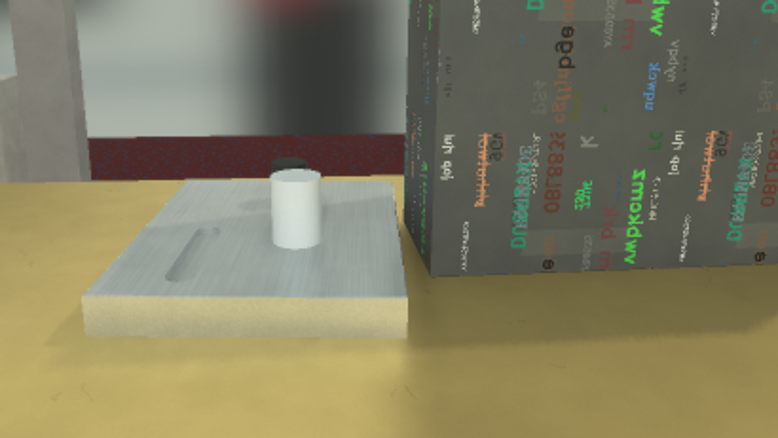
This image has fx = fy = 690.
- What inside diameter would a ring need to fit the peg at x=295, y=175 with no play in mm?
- 24 millimeters
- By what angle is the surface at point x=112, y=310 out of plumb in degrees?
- 0°
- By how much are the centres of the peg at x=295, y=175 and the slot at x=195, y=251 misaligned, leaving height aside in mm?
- 48 millimeters
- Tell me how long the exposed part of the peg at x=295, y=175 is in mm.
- 32 millimeters
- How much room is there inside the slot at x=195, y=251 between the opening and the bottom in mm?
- 4 millimeters
